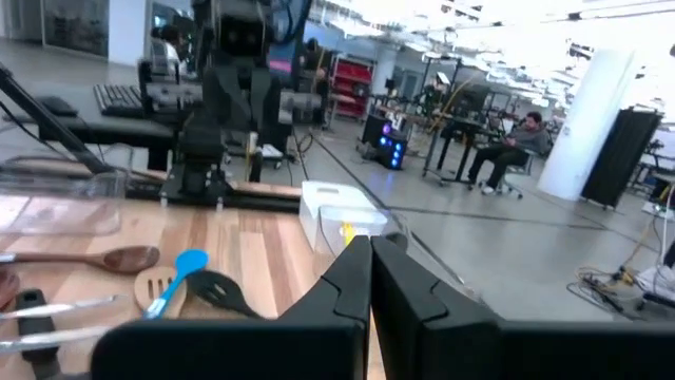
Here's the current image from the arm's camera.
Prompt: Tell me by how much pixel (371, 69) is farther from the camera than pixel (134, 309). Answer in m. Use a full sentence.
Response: Relative to the camera, pixel (371, 69) is deeper than pixel (134, 309) by 5.45m.

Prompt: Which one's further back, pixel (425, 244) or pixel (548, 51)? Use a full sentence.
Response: Comparing how far pixel (425, 244) and pixel (548, 51) are from the camera, the farther is pixel (548, 51).

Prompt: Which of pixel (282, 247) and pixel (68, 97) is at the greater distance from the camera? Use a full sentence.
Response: Depth comparison of pixel (282, 247) and pixel (68, 97): the farther is pixel (68, 97).

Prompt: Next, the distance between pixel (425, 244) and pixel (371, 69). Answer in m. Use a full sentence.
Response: The 3D distance between pixel (425, 244) and pixel (371, 69) comes to 3.85m.

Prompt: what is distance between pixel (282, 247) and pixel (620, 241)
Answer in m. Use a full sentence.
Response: The Euclidean distance from pixel (282, 247) to pixel (620, 241) measures 5.28m.

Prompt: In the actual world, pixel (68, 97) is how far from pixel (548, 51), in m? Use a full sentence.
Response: A straight line from pixel (68, 97) to pixel (548, 51) would be 6.45m long.

